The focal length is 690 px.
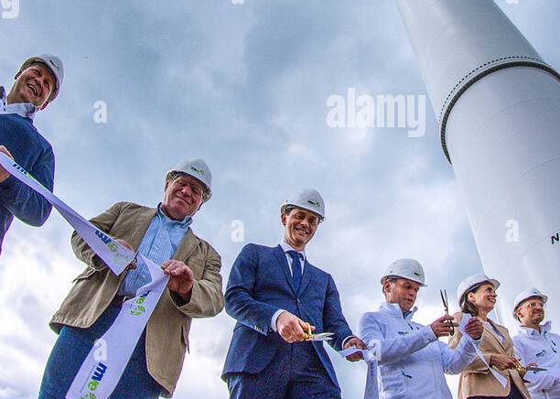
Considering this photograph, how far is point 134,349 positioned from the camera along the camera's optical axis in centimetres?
448

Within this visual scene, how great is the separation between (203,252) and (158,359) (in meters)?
0.84

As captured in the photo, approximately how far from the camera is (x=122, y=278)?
465 centimetres

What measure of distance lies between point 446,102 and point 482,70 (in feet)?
2.63

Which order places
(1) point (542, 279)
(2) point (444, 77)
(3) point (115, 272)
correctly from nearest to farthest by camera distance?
(3) point (115, 272), (1) point (542, 279), (2) point (444, 77)

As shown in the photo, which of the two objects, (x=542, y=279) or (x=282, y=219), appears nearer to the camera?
(x=282, y=219)

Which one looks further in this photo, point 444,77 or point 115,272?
point 444,77

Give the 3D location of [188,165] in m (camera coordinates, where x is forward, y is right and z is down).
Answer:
(5.15, -0.65, -0.26)

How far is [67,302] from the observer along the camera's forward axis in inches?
182

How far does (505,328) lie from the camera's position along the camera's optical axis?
6159 mm

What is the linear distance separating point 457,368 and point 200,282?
2.04 meters

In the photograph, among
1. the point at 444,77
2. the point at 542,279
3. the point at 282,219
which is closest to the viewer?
the point at 282,219

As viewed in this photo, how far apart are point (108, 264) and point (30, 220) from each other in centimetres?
73

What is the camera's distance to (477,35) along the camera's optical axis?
11.1m

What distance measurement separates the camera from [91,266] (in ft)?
15.5

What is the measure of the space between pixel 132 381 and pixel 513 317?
13.9 feet

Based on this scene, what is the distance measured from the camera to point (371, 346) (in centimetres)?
492

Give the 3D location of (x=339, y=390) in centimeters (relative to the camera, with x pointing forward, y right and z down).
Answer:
(470, 41, 128)

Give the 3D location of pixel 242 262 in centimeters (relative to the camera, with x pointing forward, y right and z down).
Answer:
(508, -26, 44)

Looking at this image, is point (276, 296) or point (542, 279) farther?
point (542, 279)

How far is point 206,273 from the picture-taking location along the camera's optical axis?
4.94 m

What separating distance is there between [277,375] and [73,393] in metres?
1.24

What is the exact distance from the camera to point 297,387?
4.64 m
